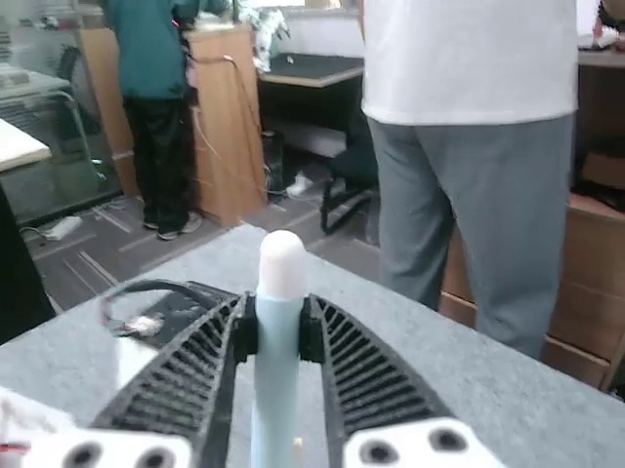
(1) I'm checking: the surface at 587,136 further than 1.6 feet from the camera?
Solution: yes
(2) What is the depth value of the surface at 309,133, in feet?
Solution: 7.5
(3) Work out which of the surface at 140,73 and the surface at 82,360 is closer to the camera.
Solution: surface at 82,360
